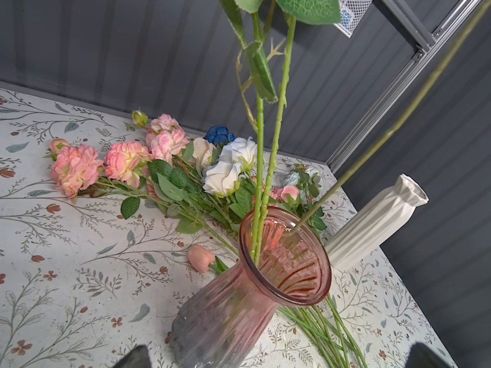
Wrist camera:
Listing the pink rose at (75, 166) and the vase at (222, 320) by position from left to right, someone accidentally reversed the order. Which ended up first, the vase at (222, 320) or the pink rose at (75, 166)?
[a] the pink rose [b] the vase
b
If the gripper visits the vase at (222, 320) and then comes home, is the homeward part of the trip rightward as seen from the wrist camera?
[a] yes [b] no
a
